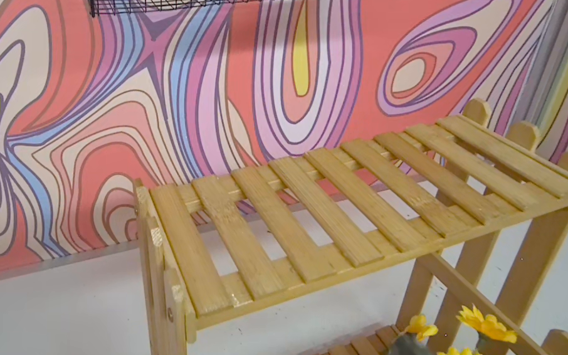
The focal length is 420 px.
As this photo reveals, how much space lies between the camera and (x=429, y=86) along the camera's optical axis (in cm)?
79.8

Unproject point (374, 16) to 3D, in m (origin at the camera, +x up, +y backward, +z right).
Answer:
(0.230, -0.670, 0.128)

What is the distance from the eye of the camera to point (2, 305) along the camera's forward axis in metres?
0.504

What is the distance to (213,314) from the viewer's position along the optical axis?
8.62 inches

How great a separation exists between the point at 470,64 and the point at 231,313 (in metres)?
0.723

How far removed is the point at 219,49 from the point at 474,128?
32.3cm

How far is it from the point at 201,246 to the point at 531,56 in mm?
818

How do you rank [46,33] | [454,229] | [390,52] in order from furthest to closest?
[390,52] → [46,33] → [454,229]

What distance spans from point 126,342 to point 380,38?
1.800ft

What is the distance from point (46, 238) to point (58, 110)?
0.645ft

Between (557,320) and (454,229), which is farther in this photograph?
(557,320)

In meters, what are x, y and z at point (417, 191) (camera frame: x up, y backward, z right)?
(-0.006, -0.315, 0.082)

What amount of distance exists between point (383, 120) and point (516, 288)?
41.3cm

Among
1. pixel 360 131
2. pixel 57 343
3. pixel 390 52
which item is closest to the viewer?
pixel 57 343

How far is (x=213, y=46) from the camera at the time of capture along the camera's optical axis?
563 millimetres

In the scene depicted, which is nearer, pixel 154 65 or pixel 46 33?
pixel 46 33

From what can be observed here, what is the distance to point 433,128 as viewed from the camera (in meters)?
0.386

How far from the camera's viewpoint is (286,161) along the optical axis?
325 millimetres

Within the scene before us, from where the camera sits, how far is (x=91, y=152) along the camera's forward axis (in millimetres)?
547

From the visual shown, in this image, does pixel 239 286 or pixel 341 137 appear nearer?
pixel 239 286

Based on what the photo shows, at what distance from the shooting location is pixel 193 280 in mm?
229

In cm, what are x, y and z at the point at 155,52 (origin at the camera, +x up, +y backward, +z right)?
(15.5, -52.5, -16.9)

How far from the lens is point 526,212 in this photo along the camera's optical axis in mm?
320
